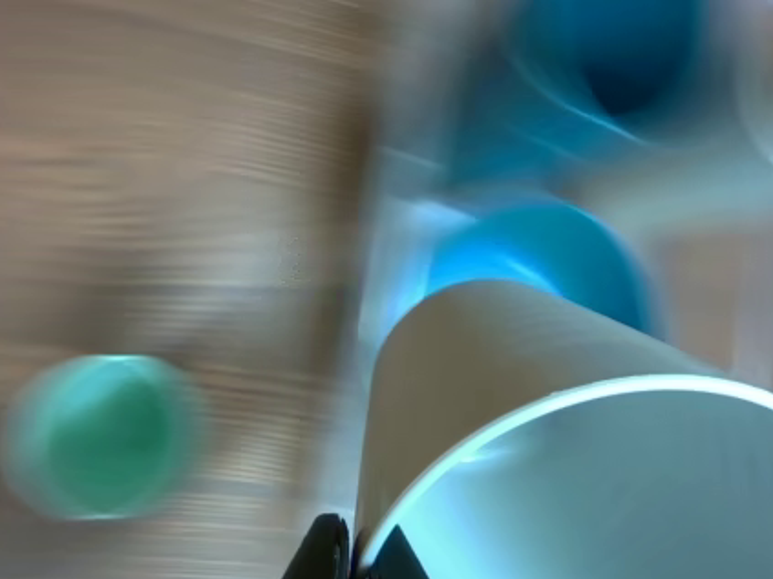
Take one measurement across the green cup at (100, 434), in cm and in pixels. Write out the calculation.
True size: about 7.7 cm
Endpoints: (100, 357), (100, 517)
Apparent size = 517 - 357 = 160 px
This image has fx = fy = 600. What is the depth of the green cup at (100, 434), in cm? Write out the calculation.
Depth = focal length * true size / apparent size = 600 * 7.7 / 160 = 28.9 cm
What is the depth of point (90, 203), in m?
0.352
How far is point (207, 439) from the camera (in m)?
0.370
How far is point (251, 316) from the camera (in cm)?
37.8
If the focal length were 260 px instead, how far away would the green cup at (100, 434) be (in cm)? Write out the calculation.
Depth = focal length * true size / apparent size = 260 * 7.7 / 160 = 12.5 cm
